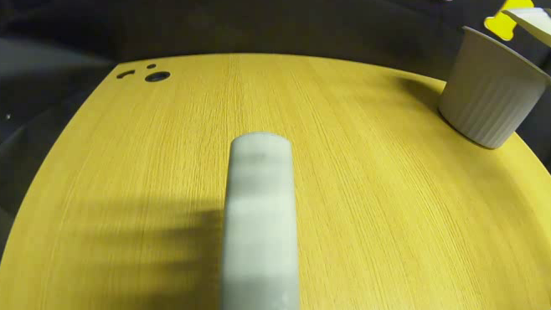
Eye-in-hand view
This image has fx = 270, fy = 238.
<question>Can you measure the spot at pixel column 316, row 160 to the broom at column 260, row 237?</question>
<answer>roughly 25.4 cm</answer>
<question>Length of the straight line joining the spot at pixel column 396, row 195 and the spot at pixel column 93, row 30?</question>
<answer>roughly 72.6 cm</answer>
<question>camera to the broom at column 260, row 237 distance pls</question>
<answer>roughly 11.4 cm</answer>
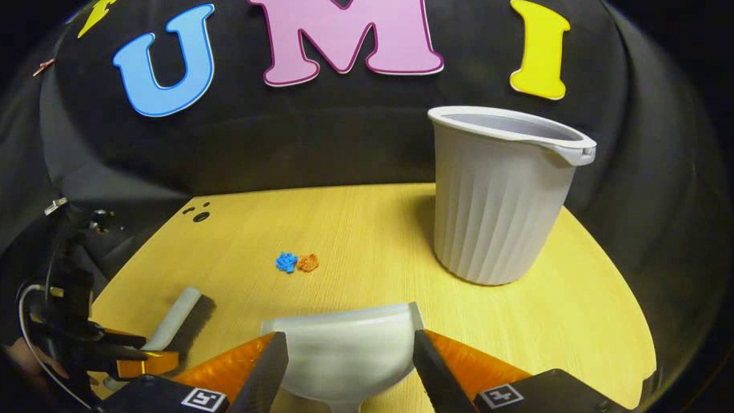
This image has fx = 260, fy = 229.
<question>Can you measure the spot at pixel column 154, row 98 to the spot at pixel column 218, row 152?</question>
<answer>roughly 25.2 cm</answer>
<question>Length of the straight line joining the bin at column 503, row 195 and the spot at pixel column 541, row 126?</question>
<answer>roughly 21.1 cm</answer>
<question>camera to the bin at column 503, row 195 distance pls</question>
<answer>roughly 26.2 cm</answer>
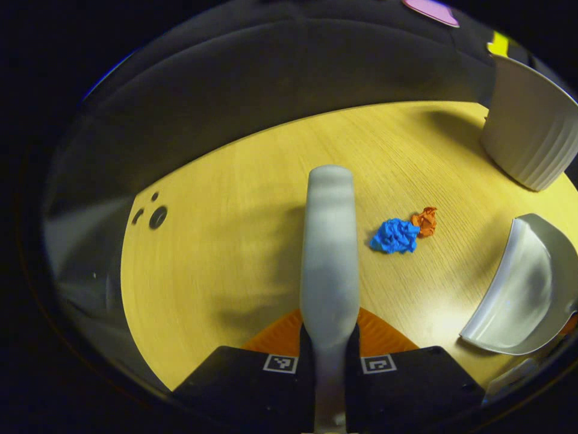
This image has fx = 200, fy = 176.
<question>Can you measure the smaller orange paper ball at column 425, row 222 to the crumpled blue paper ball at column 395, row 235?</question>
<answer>roughly 4.3 cm</answer>
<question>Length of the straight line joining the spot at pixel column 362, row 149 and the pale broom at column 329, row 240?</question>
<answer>roughly 19.4 cm</answer>
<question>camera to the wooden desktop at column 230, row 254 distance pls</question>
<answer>roughly 21.2 cm</answer>
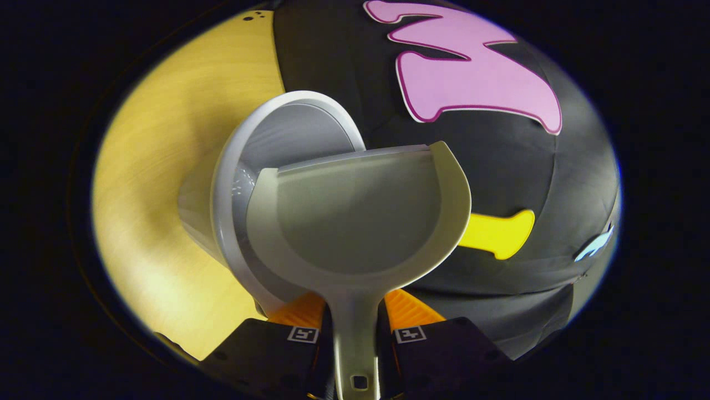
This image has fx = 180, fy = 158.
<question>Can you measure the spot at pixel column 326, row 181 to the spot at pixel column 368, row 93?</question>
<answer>roughly 22.6 cm</answer>
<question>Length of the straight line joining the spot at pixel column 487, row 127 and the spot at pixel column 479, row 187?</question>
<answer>roughly 12.7 cm</answer>
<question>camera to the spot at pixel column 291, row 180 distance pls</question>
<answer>roughly 16.8 cm</answer>
